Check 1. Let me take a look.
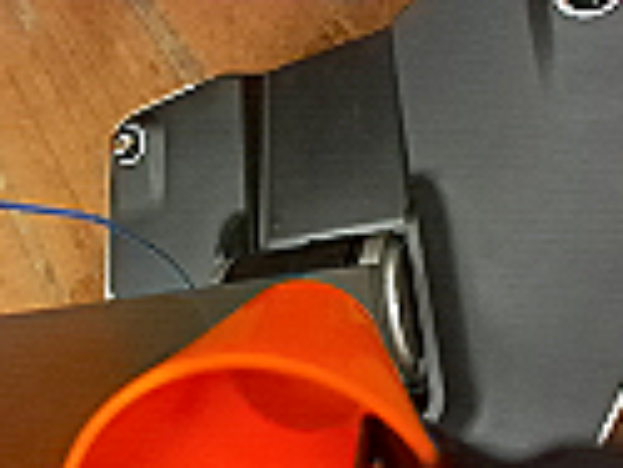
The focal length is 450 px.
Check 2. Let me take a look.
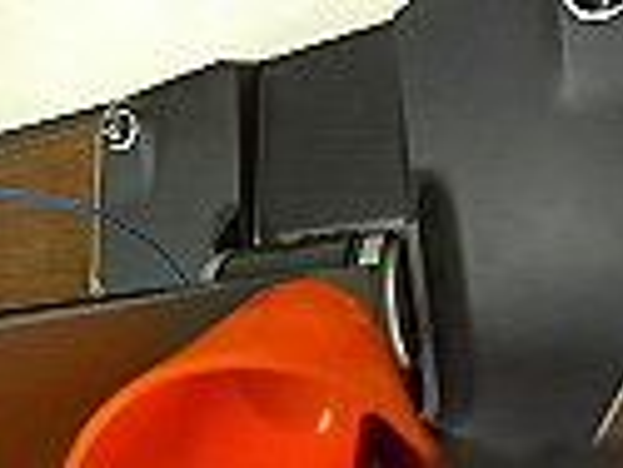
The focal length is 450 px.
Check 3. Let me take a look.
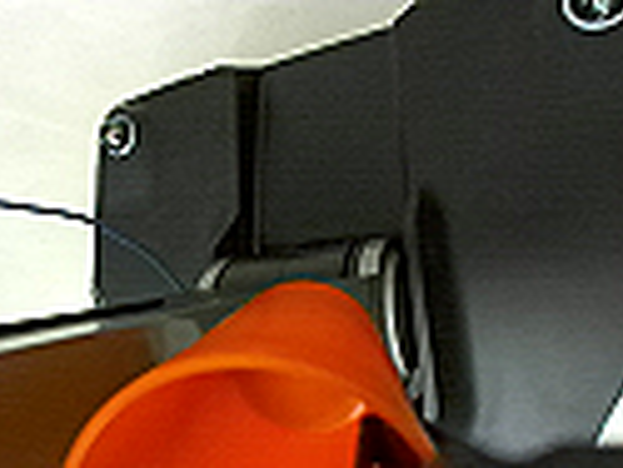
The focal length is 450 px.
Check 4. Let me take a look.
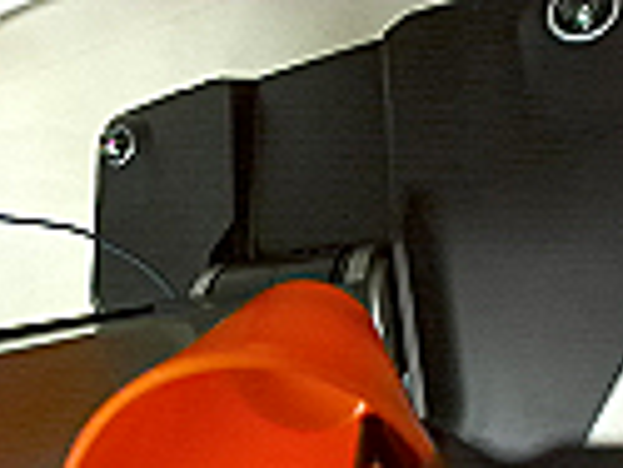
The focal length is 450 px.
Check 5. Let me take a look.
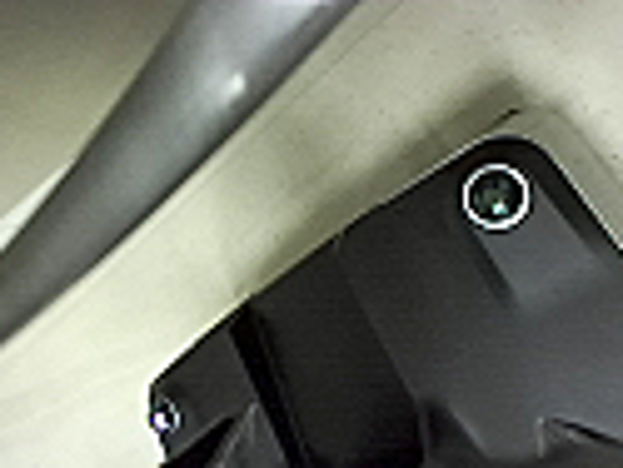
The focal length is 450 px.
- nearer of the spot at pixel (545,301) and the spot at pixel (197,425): spot at pixel (545,301)
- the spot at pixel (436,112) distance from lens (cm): 66.2
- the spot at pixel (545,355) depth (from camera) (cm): 36.4
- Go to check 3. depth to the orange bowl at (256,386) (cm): 17.5
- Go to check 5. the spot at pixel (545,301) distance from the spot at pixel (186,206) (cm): 75.9
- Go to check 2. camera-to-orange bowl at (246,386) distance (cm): 19.0
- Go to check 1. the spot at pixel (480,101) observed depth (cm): 40.6
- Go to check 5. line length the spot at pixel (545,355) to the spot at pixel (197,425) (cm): 46.2
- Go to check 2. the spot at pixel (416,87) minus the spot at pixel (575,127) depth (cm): 6.0
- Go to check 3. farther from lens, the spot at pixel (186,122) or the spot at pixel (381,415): spot at pixel (186,122)
